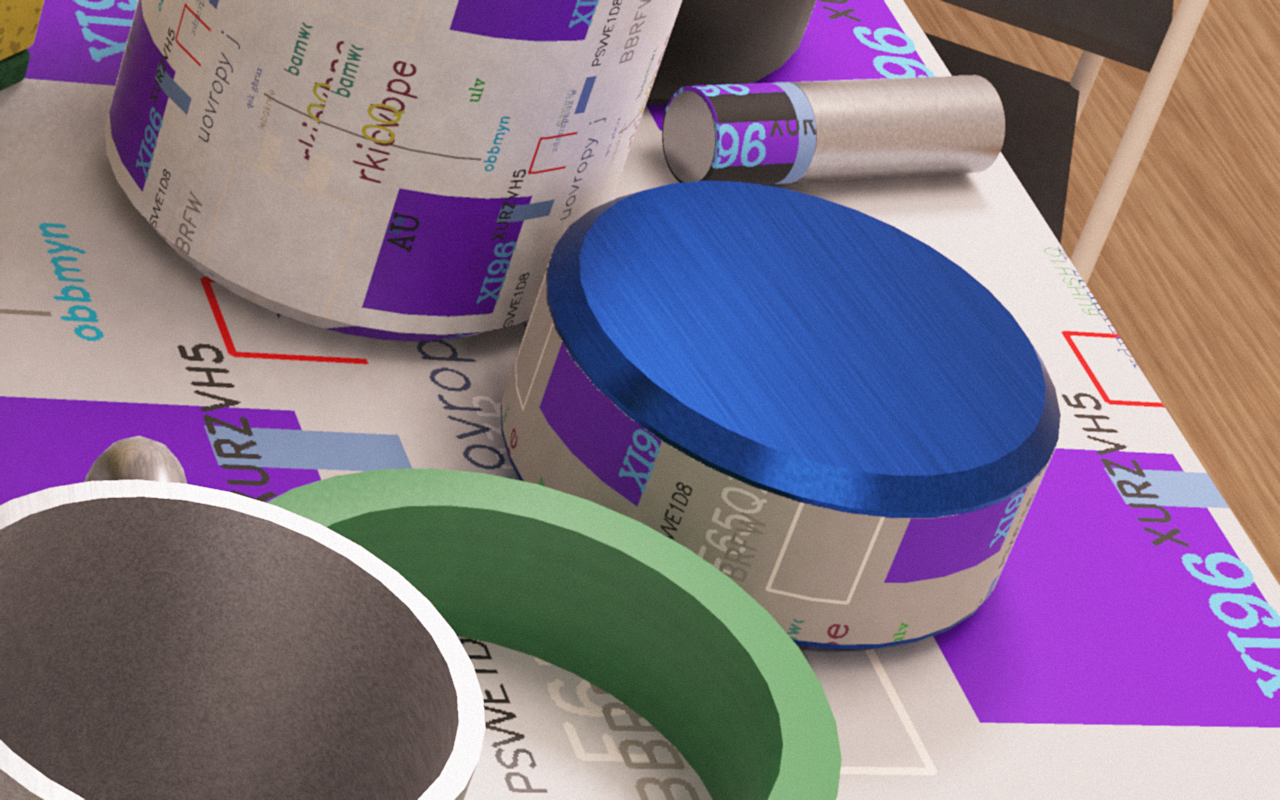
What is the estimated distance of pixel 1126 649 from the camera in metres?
0.67

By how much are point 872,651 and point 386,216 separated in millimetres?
102

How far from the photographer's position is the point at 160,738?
1.685ft

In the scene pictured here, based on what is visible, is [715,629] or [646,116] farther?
[646,116]

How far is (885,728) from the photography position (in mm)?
629

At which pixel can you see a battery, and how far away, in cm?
[833, 130], 74.4 cm

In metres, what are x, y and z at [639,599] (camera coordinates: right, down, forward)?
(0.000, 0.029, 0.606)

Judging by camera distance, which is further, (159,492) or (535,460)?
(535,460)

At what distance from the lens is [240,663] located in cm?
50.6

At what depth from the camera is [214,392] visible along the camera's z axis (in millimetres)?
648

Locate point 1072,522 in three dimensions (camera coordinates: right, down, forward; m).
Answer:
(0.072, 0.020, 0.691)

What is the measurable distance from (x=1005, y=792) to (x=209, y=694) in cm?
16.0

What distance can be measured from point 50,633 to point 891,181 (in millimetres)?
300

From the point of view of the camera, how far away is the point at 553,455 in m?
0.64

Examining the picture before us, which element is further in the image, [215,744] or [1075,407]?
[1075,407]

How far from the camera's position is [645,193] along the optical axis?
0.67m

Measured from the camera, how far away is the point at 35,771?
0.45 m

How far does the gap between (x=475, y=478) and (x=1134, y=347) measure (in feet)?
6.19
